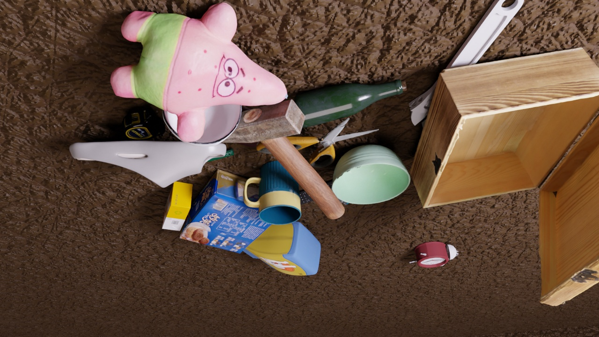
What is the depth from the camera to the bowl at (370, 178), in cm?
83.7
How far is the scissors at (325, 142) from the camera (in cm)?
76.6
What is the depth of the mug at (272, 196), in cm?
86.0
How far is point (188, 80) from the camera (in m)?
0.537
